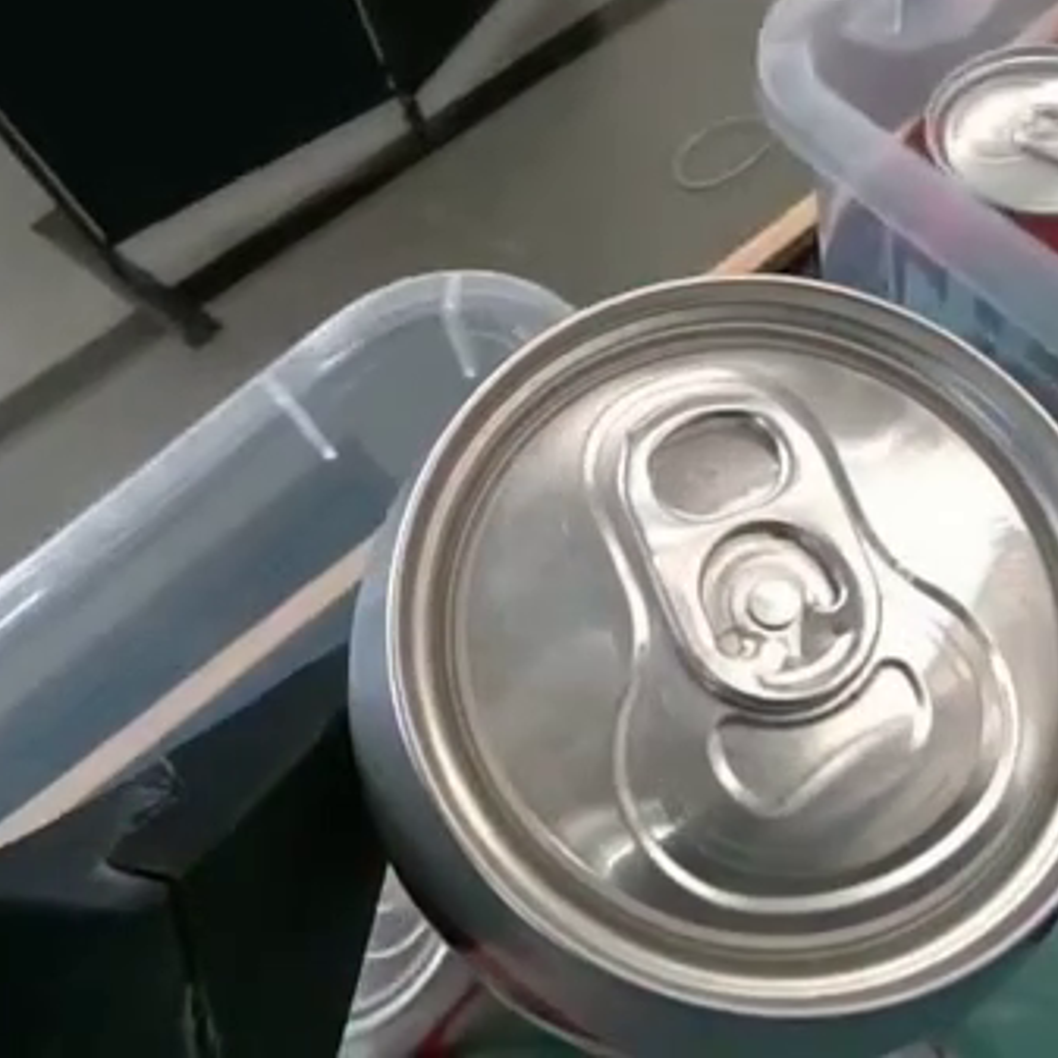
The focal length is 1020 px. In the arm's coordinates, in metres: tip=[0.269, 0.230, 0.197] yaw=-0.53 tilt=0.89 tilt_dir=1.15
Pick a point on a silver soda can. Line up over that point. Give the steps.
Silver soda can: at (758, 601)
Spot straight below the gripper: (715, 679)
Error right in the picture ≈ 0.004 m
Error up in the picture ≈ -0.006 m (measured parallel to the ground, though from here the point appears above the landing spot)
Picture right, in the arm's axes = (cos(yaw), sin(yaw)) = (cos(-0.53), sin(-0.53)) = (0.863, -0.506)
Picture up, in the arm's axes = (-sin(yaw), cos(yaw)) = (0.506, 0.863)
Move = error right × picture right + error up × picture up = 0.004 × (0.863, -0.506) + (-0.006) × (0.506, 0.863) = (0.000, -0.007) m
New position = tip + move = (0.269, 0.230) + (0.000, -0.007) = (0.269, 0.223) m
Length of the move = √(0.000² + (-0.007)²) = 0.007 m
Already lined up (within 0.02 m)? 0.007 < 0.02, so yes
